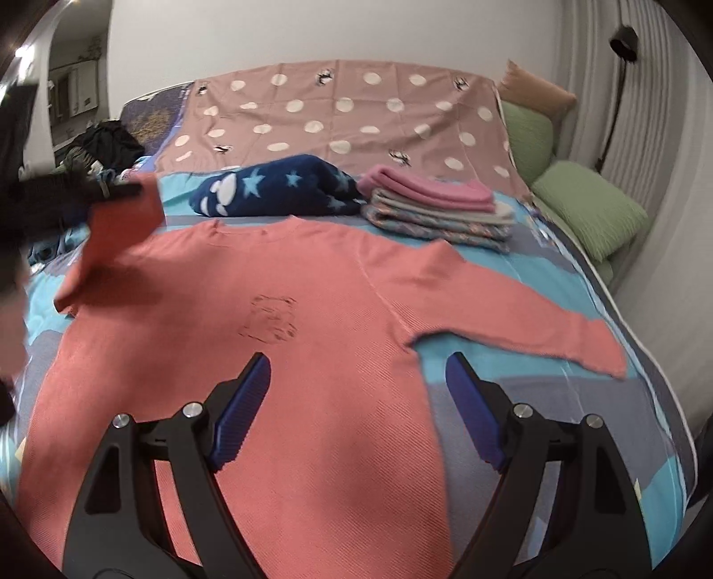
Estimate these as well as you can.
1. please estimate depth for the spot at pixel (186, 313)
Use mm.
It's roughly 223 millimetres from the lens.
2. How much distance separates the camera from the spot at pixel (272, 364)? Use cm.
Roughly 19.6 centimetres.
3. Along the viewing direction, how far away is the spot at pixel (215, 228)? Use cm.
The spot at pixel (215, 228) sits about 34.5 centimetres away.
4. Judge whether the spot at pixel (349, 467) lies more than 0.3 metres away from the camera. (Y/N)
N
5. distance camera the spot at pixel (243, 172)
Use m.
About 0.457 metres from the camera.
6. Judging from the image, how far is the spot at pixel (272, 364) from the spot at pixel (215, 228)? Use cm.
It's about 24.4 centimetres.
